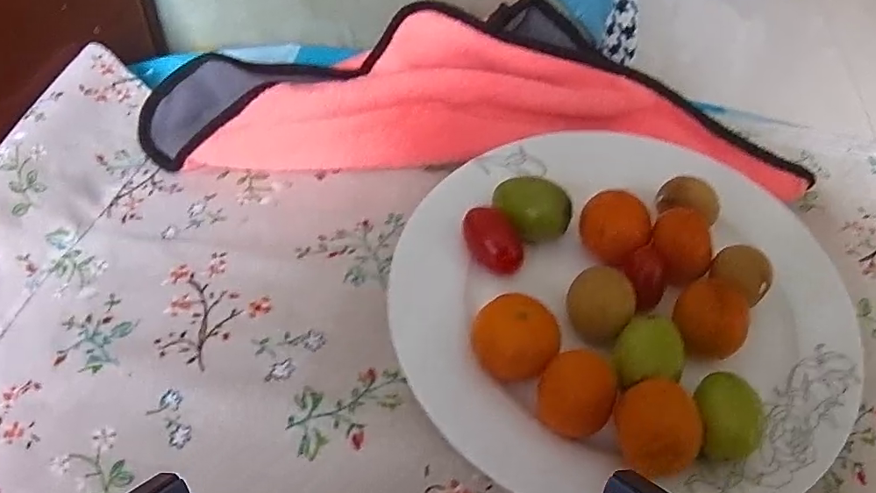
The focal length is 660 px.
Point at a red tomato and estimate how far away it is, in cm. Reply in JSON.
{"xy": [492, 239], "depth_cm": 26.2}
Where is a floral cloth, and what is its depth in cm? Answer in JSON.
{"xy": [102, 322], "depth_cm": 27.3}
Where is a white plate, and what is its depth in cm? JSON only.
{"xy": [799, 358], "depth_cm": 23.5}
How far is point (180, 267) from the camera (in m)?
0.29
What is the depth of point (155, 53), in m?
0.44
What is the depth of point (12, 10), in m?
0.29
